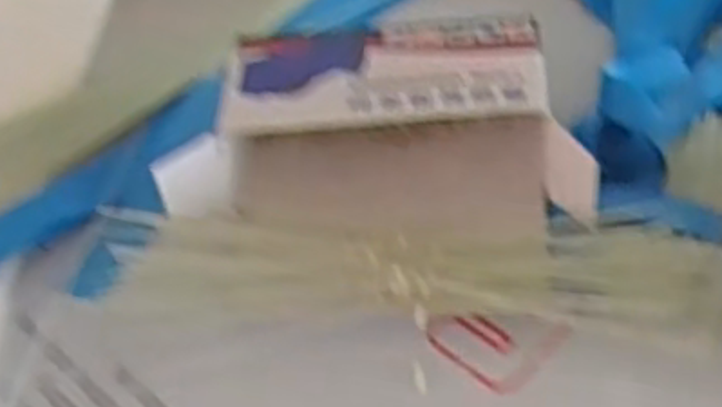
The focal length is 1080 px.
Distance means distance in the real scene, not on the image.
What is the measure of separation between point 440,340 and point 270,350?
4.09 inches

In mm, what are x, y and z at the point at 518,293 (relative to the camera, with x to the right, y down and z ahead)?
(97, 56, 660)

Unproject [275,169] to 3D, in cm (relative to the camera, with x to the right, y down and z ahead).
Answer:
(-5.8, -2.3, 74.6)

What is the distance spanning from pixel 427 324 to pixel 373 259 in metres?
0.054

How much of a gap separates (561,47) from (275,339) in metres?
0.379

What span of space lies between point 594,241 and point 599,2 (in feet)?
0.763

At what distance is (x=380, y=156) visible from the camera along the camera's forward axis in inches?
29.66

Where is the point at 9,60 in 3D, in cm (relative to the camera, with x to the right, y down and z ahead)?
(-29.6, -12.0, 93.5)

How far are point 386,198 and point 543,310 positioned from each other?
13.8 cm

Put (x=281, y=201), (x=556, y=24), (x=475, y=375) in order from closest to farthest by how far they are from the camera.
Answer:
(x=475, y=375), (x=281, y=201), (x=556, y=24)

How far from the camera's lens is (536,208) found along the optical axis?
70.7 cm

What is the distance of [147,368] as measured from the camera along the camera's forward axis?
26.49 inches

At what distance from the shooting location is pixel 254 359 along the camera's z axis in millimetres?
659

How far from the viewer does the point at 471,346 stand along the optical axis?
65.5cm

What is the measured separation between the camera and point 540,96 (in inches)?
26.48

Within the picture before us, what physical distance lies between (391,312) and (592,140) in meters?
0.180

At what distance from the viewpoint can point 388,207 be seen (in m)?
0.721

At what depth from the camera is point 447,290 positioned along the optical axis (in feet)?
2.161

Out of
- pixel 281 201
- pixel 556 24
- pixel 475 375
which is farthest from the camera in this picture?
pixel 556 24

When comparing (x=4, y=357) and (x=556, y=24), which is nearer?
(x=4, y=357)

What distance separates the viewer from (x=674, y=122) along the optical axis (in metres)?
0.744

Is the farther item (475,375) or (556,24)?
(556,24)
